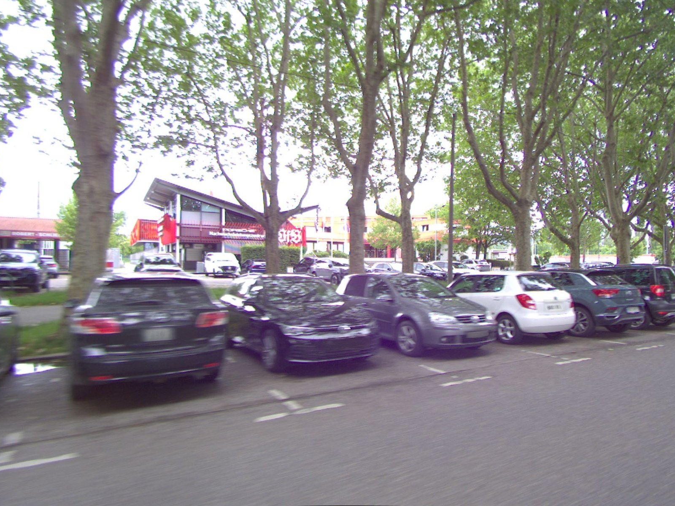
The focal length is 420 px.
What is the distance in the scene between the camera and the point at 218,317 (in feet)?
17.2

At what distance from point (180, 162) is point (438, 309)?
18.1 metres

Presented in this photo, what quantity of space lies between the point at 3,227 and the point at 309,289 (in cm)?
3611

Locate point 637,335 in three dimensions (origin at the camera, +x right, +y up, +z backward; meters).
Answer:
(6.62, -1.76, -8.96)

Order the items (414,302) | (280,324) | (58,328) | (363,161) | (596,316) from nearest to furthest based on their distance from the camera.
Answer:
(280,324) < (414,302) < (58,328) < (596,316) < (363,161)

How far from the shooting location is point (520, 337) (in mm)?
8883

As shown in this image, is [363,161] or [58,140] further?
[58,140]

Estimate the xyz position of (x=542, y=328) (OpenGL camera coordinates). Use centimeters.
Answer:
(420, -149, -835)

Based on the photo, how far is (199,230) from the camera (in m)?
38.9

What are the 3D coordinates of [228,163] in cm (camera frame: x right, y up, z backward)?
(-614, 484, -2354)

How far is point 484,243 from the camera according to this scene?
2146 inches

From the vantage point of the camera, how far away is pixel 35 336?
8194 mm

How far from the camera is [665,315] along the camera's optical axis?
1120 cm

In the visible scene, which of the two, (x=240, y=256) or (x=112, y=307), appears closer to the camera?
(x=112, y=307)

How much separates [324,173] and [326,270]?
6.97m

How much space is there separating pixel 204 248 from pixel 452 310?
3754cm

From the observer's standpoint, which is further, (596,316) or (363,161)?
(363,161)

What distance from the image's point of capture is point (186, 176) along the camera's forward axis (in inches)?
862

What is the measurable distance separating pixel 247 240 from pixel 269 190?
2513cm

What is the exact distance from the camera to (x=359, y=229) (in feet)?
38.1

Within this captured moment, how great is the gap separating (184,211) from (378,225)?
20787 mm

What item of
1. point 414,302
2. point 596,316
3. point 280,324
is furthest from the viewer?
point 596,316

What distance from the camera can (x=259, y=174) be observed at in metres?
16.9
